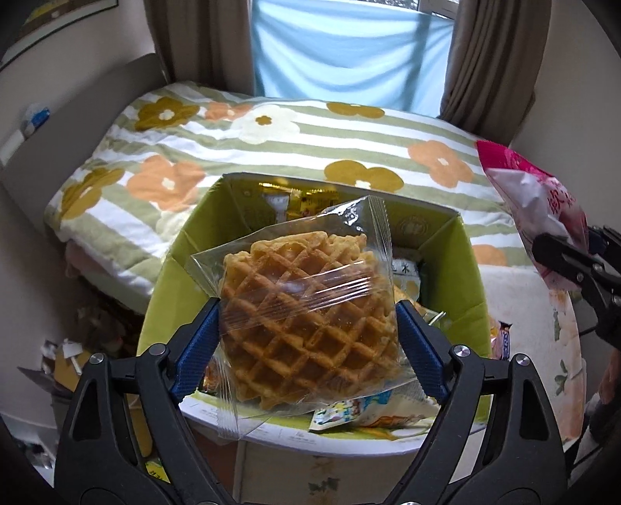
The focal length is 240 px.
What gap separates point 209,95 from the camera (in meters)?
1.009

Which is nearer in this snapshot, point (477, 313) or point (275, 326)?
point (275, 326)

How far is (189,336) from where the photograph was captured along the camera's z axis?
0.076 metres

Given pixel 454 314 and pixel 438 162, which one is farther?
pixel 438 162

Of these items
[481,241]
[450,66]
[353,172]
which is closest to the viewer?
[481,241]

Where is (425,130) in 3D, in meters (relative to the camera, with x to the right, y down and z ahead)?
(0.525, -0.479, 0.918)

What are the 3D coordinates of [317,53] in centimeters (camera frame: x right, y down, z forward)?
(3.9, -101.6, 104.4)

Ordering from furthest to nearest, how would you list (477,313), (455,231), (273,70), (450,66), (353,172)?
1. (273,70)
2. (450,66)
3. (353,172)
4. (455,231)
5. (477,313)

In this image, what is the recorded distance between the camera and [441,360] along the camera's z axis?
65 millimetres

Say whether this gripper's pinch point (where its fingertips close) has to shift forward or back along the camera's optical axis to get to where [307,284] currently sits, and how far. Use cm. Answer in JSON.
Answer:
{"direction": "back", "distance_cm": 3.2}

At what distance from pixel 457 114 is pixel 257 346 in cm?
146.2

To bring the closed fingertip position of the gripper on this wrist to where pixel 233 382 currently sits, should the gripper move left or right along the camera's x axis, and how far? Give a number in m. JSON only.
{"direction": "left", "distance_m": 0.033}

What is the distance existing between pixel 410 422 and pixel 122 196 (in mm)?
775

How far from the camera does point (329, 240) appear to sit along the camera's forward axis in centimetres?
11.4

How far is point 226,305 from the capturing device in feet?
0.313

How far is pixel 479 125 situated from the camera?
41.04 inches

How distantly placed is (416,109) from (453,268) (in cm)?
137.7

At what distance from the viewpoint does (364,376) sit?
85 mm

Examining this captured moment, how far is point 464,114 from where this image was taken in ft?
3.371

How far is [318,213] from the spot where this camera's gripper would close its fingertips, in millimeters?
143

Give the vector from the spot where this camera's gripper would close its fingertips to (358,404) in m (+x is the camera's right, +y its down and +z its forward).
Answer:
(0.041, 0.108, 0.032)

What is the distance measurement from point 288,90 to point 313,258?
145.8 cm

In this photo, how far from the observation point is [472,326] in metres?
0.193

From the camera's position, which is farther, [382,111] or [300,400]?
[382,111]

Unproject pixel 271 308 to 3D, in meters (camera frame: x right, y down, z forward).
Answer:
(-0.016, 0.029, 0.094)

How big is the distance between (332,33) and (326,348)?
1419 mm

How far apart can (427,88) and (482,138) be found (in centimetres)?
44.1
